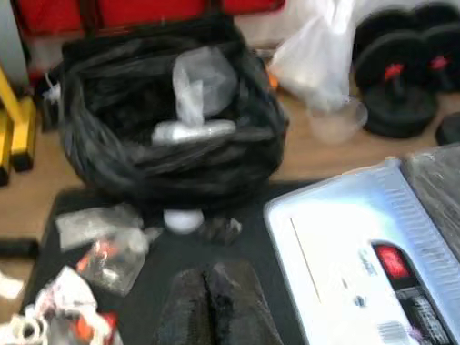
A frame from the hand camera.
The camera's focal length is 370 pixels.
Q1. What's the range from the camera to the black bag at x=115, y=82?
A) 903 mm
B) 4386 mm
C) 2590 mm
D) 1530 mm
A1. A) 903 mm

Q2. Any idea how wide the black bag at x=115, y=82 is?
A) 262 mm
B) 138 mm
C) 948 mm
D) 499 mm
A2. D) 499 mm

